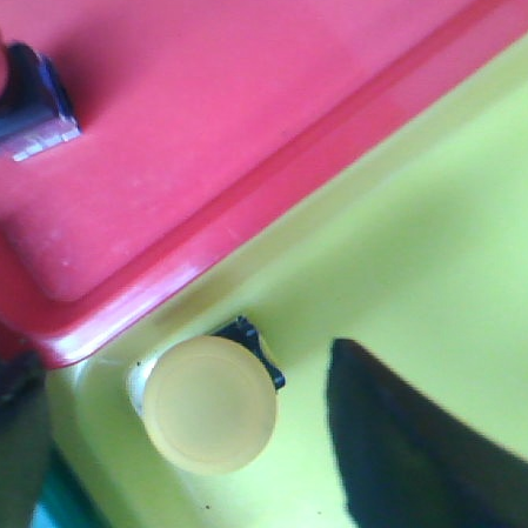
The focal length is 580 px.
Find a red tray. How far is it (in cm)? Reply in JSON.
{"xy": [228, 86], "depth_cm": 24.3}
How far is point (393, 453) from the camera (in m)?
0.089
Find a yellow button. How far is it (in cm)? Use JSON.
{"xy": [211, 399], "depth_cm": 16.2}
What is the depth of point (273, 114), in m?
0.240
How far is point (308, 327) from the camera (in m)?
0.235
